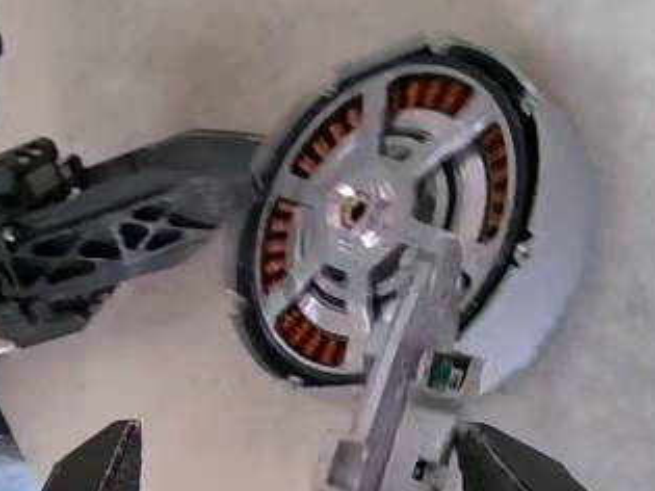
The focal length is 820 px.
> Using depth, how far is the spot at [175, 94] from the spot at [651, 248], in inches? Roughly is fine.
About 8 inches
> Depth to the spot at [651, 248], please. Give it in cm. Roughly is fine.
About 19 centimeters
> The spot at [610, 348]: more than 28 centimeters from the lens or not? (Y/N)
N
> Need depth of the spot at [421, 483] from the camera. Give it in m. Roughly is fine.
About 0.10 meters
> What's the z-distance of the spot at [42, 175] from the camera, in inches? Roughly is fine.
About 9 inches
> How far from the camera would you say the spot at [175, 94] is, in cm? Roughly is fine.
About 32 centimeters
